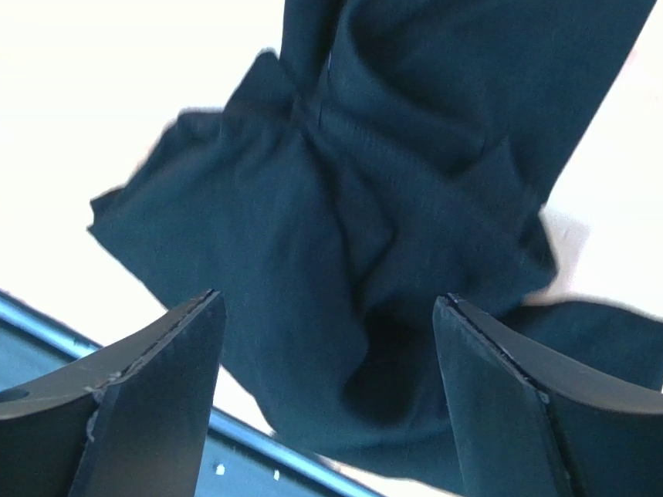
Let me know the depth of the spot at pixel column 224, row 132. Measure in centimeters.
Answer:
That's 21.9 cm.
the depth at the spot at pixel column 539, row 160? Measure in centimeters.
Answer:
It's 21.3 cm away.
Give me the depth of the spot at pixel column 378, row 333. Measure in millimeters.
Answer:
The spot at pixel column 378, row 333 sits about 244 mm away.
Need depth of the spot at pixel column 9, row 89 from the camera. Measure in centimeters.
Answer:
Roughly 23.6 cm from the viewpoint.
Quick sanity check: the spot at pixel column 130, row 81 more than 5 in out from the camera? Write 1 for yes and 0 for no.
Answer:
1
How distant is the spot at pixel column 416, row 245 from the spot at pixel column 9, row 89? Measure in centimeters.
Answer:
Approximately 20.8 cm.
